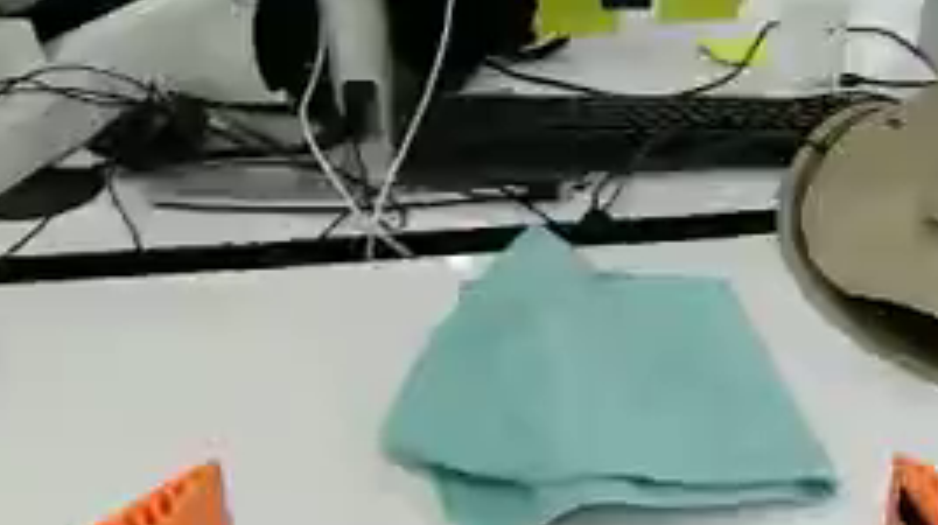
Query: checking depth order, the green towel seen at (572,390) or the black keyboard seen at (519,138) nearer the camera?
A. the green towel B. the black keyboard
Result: A
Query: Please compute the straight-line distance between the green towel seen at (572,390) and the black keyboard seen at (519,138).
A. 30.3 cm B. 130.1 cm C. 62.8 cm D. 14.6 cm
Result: A
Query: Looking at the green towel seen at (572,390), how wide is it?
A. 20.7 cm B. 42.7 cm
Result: A
